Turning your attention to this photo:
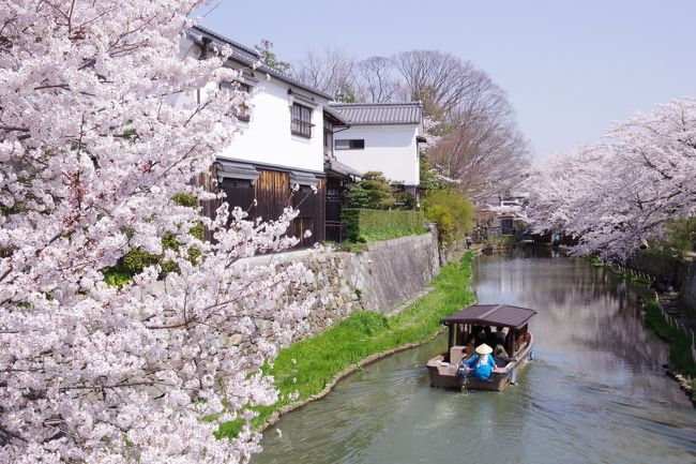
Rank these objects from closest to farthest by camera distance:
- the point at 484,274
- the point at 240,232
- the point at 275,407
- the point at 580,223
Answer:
the point at 240,232 → the point at 275,407 → the point at 580,223 → the point at 484,274

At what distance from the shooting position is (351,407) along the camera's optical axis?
13.8 meters

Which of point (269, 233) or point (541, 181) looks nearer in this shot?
point (269, 233)

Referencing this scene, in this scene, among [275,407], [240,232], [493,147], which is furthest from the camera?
[493,147]

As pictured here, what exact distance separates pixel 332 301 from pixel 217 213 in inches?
518

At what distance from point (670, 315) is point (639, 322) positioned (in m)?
1.54

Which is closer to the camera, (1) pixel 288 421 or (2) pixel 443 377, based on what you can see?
(1) pixel 288 421

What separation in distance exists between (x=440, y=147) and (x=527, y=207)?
60.5 feet

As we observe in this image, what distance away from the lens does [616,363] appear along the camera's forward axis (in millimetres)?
18375

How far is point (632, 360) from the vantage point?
1878 centimetres

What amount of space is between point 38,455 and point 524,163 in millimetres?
61414

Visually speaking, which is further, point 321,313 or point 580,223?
point 580,223

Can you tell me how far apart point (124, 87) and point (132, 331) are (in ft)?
5.92

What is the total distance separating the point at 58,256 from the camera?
3738 millimetres

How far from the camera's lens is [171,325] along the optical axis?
5.09 m

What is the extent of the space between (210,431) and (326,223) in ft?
64.7

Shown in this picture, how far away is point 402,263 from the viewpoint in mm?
27969

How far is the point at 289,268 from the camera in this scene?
566cm

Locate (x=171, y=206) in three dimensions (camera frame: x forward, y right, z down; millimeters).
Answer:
(5422, -1513, -221)

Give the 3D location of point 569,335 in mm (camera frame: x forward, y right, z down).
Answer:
(22406, 7848, 3686)

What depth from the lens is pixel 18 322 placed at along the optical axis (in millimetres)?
3672

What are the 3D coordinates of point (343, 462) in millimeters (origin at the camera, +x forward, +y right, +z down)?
(10984, -84, 4006)

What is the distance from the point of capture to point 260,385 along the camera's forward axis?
218 inches
